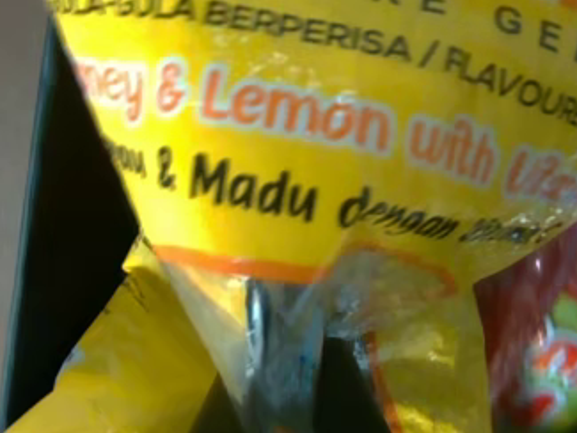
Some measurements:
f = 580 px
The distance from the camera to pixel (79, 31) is 6.9 centimeters.
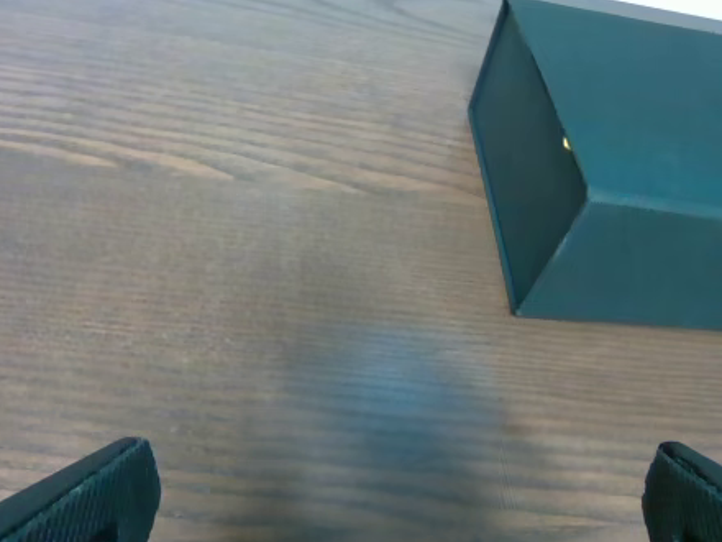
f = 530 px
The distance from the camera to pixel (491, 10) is 49.6 centimeters.
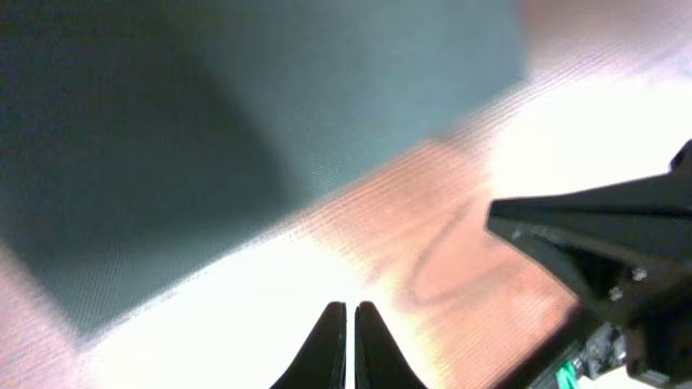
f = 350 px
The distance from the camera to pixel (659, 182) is 14.9 centimeters.
